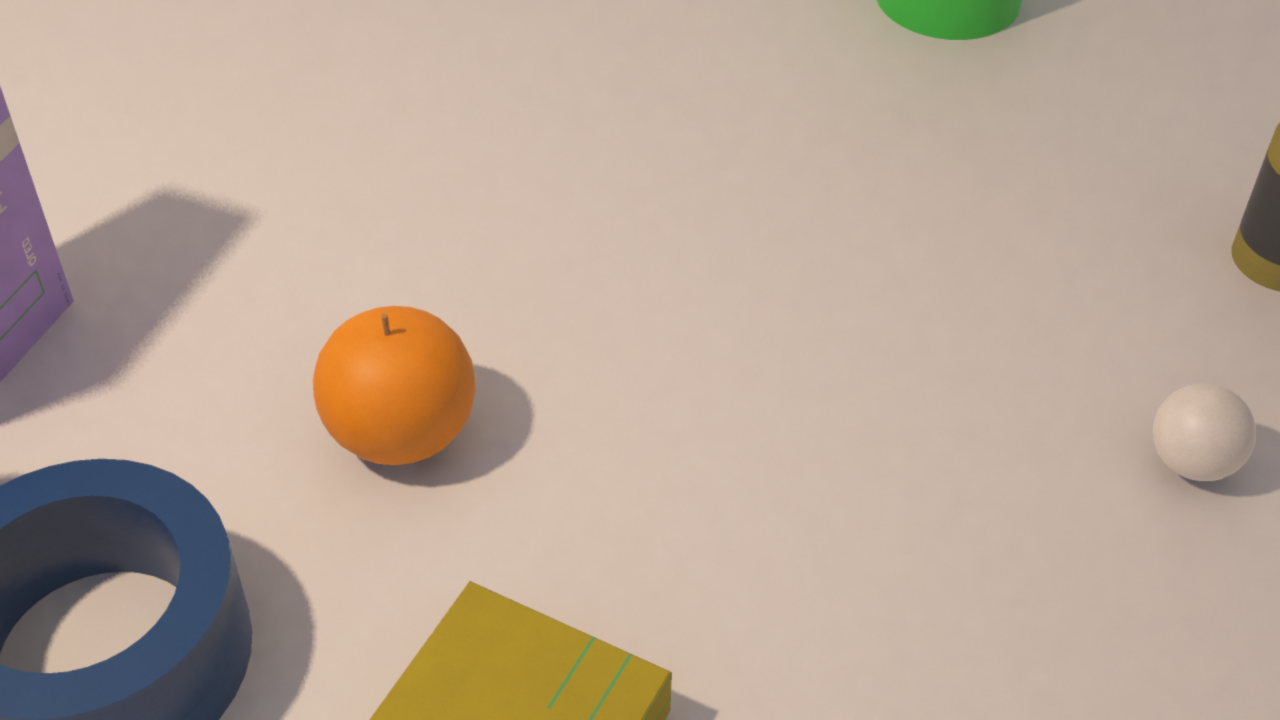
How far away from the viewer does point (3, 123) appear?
664mm

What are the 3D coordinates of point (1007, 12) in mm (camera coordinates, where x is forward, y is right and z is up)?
(885, 197, 186)

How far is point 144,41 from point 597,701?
485 mm

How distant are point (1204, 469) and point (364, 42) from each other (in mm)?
481

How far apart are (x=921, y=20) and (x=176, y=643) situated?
1.715 feet

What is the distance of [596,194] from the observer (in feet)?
2.62

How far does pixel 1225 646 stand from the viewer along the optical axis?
62.7cm

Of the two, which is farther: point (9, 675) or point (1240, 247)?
point (1240, 247)

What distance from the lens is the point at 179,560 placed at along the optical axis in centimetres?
61.3

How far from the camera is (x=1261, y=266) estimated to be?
0.75 metres

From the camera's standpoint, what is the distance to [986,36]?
888 millimetres

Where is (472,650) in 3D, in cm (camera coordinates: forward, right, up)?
(59.0, -6.0, -10.4)

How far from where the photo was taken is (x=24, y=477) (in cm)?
61.5

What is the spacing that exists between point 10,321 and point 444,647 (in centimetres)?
25.8

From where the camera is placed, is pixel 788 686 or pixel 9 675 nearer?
pixel 9 675

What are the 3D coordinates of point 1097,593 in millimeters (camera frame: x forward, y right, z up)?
(643, 178, -91)

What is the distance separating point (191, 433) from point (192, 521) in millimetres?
99

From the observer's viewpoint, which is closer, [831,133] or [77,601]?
[77,601]

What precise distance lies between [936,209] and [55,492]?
0.42m

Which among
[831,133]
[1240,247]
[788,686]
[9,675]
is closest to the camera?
[9,675]

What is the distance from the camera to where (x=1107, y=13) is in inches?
35.59

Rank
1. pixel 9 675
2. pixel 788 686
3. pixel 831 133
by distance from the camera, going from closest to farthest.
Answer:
pixel 9 675
pixel 788 686
pixel 831 133

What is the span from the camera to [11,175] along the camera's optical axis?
26.70 inches
